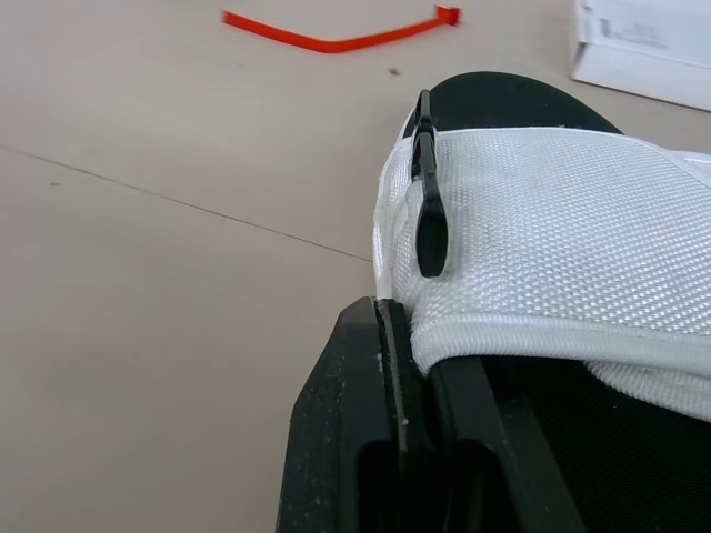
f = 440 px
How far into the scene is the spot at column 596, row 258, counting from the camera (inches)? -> Around 3.1 inches.
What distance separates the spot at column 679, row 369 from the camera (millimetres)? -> Its depth is about 69 millimetres.
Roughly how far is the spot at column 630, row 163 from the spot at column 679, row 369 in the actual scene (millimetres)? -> That's roughly 68 millimetres.
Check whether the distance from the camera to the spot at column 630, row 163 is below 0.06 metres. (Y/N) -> N
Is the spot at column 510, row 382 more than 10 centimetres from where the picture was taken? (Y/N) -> N
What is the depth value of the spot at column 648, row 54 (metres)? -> 0.253 metres from the camera.
